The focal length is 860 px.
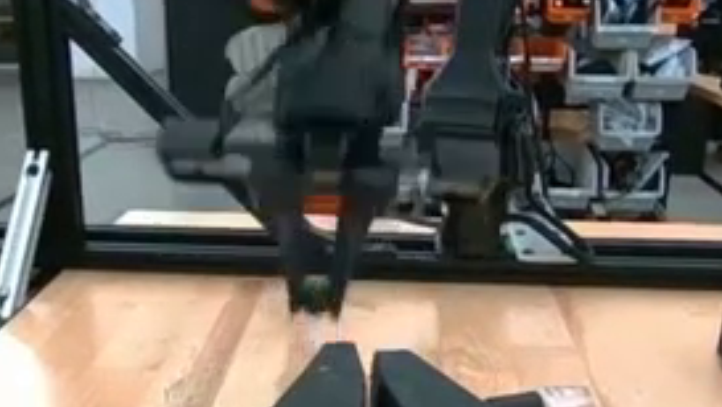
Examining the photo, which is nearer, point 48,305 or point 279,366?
point 279,366

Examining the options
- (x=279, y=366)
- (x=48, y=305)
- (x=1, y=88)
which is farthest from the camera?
(x=1, y=88)

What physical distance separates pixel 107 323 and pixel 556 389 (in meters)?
0.325

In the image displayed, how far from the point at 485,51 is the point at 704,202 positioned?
2943 millimetres

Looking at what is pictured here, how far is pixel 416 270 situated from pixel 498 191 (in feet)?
0.307

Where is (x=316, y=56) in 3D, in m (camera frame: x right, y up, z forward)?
(-0.024, 0.075, 0.443)

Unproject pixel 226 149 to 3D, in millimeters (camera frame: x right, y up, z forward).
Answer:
(-72, 29, 448)

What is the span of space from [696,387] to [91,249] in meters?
0.489

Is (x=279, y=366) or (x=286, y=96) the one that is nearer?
(x=286, y=96)

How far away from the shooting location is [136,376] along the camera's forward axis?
1.789ft

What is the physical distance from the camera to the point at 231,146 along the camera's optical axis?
0.447 meters

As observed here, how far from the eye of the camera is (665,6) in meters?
2.221

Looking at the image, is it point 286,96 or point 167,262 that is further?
point 167,262

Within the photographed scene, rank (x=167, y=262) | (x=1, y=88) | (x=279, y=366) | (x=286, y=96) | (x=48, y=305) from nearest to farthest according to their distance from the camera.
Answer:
(x=286, y=96), (x=279, y=366), (x=48, y=305), (x=167, y=262), (x=1, y=88)

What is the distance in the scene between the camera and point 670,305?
0.685m

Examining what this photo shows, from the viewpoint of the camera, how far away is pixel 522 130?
706 mm

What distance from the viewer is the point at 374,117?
0.445 metres

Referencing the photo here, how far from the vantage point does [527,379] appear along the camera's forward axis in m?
0.558

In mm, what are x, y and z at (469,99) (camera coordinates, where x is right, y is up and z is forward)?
(81, 80, 669)

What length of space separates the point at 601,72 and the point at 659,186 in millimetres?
338

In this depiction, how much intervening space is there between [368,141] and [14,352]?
0.306 meters

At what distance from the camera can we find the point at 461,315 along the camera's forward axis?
2.158 feet

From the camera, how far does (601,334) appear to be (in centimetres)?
62.5
